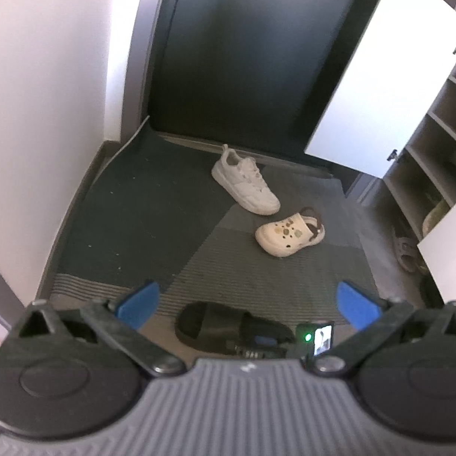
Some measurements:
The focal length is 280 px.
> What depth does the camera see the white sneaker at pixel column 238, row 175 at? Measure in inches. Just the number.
36.0
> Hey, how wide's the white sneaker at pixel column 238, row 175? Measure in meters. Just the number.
0.126
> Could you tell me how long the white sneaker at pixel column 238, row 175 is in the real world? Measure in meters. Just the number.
0.269
